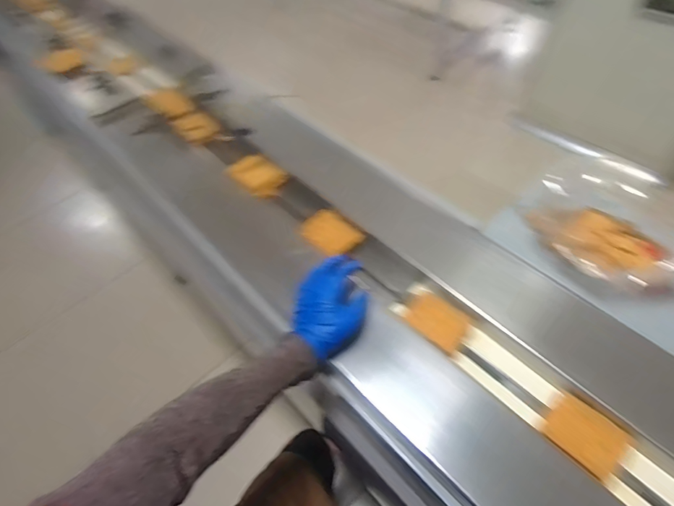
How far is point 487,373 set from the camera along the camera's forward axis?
1.921ft

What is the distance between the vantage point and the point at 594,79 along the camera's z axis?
1807 mm

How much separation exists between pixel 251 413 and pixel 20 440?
1.59 m

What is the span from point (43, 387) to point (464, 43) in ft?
8.77

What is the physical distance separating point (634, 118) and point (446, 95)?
3.134 feet

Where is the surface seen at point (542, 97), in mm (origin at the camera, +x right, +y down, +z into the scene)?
(976, -739, 1964)

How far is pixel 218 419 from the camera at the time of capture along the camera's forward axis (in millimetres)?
424

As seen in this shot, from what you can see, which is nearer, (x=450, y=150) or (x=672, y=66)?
(x=450, y=150)

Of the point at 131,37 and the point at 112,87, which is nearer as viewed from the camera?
the point at 112,87

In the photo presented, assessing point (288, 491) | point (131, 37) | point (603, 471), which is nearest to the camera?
point (603, 471)

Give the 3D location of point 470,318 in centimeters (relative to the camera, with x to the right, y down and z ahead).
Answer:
(20.1, 9.9, 62.2)

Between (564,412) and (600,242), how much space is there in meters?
0.28

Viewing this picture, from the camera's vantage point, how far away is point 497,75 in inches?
93.47

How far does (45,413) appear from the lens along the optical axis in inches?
61.48

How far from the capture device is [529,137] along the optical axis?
1.60 meters

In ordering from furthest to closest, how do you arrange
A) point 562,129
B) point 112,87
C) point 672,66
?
point 562,129, point 672,66, point 112,87

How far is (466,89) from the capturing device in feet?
7.93

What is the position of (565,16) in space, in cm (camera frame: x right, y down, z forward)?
(94.6, -98.2, 171.0)

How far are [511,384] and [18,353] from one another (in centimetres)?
174.5

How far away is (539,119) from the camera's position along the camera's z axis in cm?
201.3

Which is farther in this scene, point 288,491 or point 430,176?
point 430,176

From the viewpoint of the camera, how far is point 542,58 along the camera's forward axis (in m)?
1.87

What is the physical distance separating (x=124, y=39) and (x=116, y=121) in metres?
0.42
